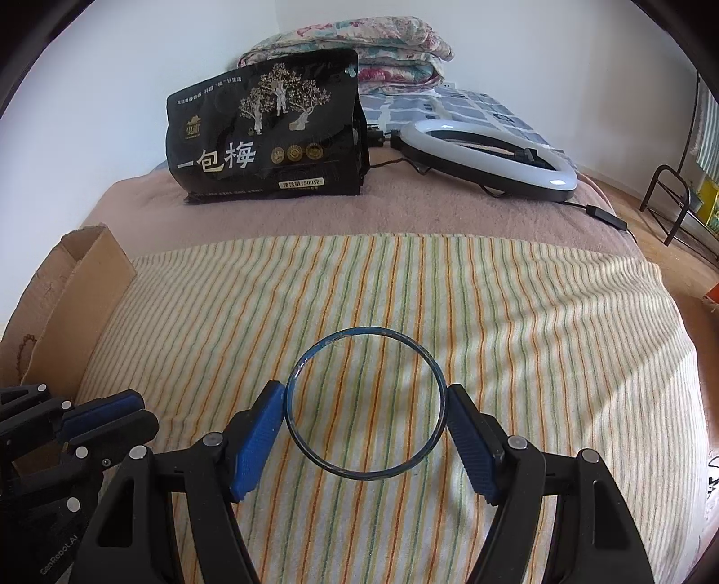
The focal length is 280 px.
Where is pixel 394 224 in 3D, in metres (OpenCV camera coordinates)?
(0.027, -0.073, 0.220)

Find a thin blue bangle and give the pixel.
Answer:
(366, 330)

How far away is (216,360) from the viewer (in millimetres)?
149

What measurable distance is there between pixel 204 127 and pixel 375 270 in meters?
0.250

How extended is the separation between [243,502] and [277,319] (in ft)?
0.354

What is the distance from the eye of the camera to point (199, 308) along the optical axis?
0.570ft

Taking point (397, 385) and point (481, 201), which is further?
point (481, 201)

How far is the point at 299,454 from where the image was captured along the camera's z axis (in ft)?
0.382

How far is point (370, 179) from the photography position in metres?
0.272

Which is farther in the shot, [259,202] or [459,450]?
[259,202]

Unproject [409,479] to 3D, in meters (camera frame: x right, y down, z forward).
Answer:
(0.022, 0.075, 0.107)

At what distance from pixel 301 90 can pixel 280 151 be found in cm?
6.4

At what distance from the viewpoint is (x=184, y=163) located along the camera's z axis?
0.235 m

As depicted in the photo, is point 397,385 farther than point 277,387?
Yes

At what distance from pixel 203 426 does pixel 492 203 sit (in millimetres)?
298

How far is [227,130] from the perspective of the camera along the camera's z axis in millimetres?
215

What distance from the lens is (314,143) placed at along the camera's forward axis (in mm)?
213

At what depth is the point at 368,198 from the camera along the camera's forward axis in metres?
0.247
